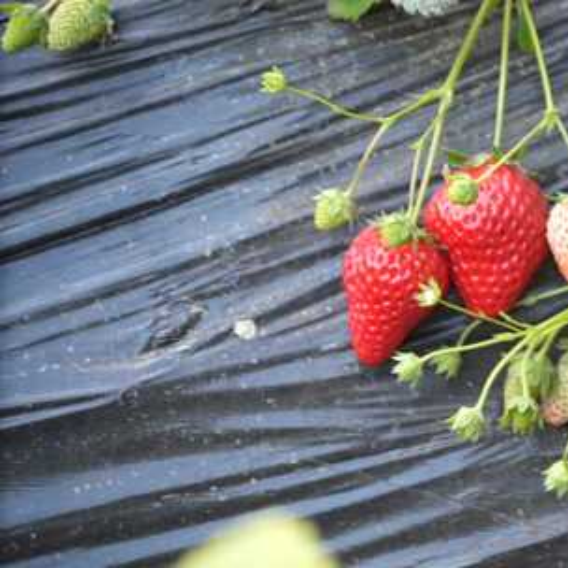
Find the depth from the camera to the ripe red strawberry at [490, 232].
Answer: 54.0 centimetres
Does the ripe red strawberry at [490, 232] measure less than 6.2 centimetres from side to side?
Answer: yes
